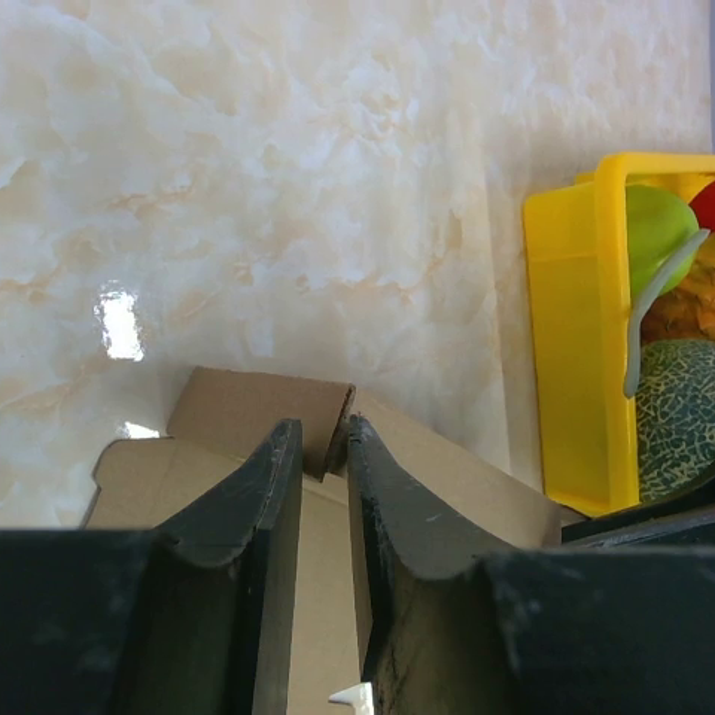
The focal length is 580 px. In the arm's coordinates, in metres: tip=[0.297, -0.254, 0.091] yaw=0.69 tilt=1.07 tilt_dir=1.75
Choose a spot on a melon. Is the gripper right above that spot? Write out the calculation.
Melon: at (703, 388)
Spot straight below the gripper: (241, 421)
Error right in the picture ≈ 0.263 m
Error up in the picture ≈ 0.001 m
Picture right, in the arm's axes = (cos(yaw), sin(yaw)) = (cos(0.69), sin(0.69)) = (0.771, 0.637)
Picture up, in the arm's axes = (-sin(yaw), cos(yaw)) = (-0.637, 0.771)
Move = error right × picture right + error up × picture up = 0.263 × (0.771, 0.637) + 0.001 × (-0.637, 0.771) = (0.202, 0.168) m
New position = tip + move = (0.297, -0.254) + (0.202, 0.168) = (0.499, -0.086) m
Length of the move = √(0.202² + 0.168²) = 0.263 m
Lined up (within 0.02 m)? 0.263 ≥ 0.02, so no
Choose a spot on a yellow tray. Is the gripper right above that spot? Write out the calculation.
Yellow tray: at (574, 224)
Spot straight below the gripper: (241, 421)
Error right in the picture ≈ 0.217 m
Error up in the picture ≈ 0.092 m
Picture right, in the arm's axes = (cos(yaw), sin(yaw)) = (cos(0.69), sin(0.69)) = (0.771, 0.637)
Picture up, in the arm's axes = (-sin(yaw), cos(yaw)) = (-0.637, 0.771)
Move = error right × picture right + error up × picture up = 0.217 × (0.771, 0.637) + 0.092 × (-0.637, 0.771) = (0.109, 0.209) m
New position = tip + move = (0.297, -0.254) + (0.109, 0.209) = (0.406, -0.045) m
Length of the move = √(0.109² + 0.209²) = 0.236 m
Lined up (within 0.02 m)? 0.236 ≥ 0.02, so no
